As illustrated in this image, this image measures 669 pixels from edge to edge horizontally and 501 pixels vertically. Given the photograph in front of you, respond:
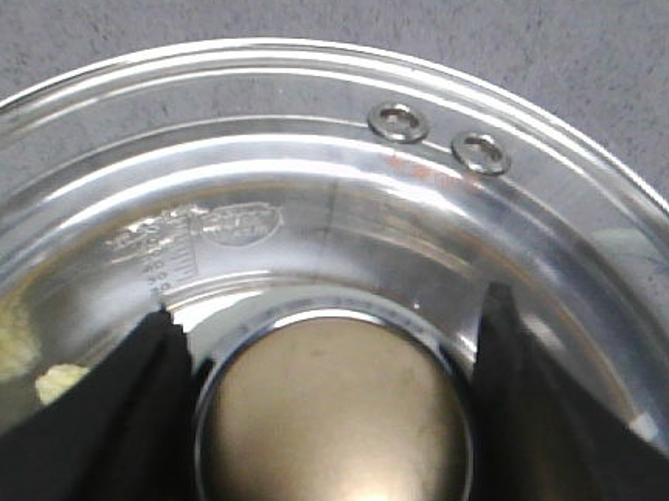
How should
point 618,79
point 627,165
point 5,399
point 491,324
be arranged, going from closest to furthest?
point 491,324
point 5,399
point 627,165
point 618,79

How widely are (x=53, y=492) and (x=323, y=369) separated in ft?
0.14

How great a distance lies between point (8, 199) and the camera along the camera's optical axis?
6.28 inches

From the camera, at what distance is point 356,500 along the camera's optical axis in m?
0.10

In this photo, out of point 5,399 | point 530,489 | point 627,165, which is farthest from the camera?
point 627,165

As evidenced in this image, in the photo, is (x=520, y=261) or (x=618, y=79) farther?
(x=618, y=79)

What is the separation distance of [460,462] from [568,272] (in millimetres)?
79

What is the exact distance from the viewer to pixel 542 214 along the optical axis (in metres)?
0.17

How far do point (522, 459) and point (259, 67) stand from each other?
11.3cm

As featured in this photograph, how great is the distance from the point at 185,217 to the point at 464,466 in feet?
0.30

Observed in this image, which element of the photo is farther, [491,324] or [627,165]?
[627,165]

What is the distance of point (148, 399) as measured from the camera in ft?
0.32

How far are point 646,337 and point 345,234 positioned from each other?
7.0cm

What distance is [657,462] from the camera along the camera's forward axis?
0.08 m

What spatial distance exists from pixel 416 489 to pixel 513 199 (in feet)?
0.29

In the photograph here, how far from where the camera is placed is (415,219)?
176 millimetres

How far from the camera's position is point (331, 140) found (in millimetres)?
176

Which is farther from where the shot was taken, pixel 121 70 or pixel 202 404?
pixel 121 70

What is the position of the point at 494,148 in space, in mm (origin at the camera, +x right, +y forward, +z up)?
(37, 175, 24)

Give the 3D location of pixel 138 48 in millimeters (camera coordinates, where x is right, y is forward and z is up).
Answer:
(-112, 434, 116)

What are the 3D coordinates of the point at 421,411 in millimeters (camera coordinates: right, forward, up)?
(12, 104, -22)

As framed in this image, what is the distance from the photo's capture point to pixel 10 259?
0.518 feet

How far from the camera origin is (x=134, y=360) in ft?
0.33
